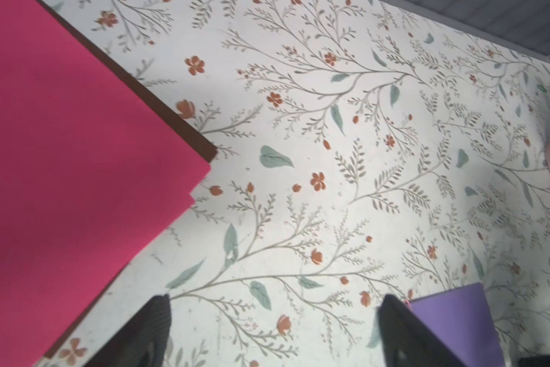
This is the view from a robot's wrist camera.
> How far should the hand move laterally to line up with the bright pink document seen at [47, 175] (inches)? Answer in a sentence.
Measured left/right from the fingertips, the bright pink document seen at [47, 175] sits 5.4 inches left.
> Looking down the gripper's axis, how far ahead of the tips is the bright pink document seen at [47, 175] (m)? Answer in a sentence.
Looking down the gripper's axis, the fingertips are behind the bright pink document seen at [47, 175] by 0.078 metres.
